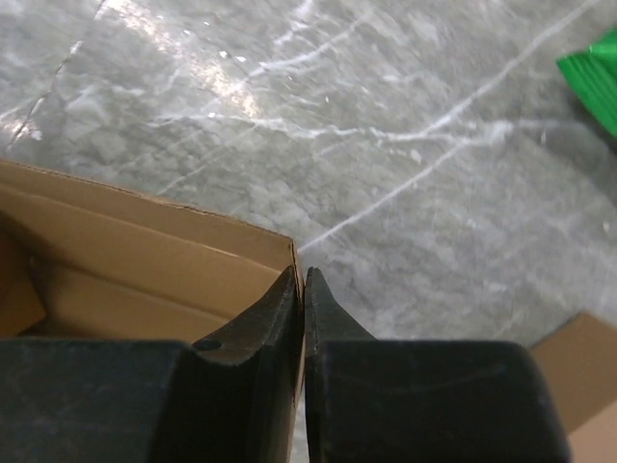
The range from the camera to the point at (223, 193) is 23.6 centimeters.
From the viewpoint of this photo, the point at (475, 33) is 23.0 centimeters away.
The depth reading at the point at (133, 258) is 20.6 centimeters.
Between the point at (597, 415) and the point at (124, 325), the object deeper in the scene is the point at (124, 325).
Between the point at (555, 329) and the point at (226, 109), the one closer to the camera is the point at (226, 109).
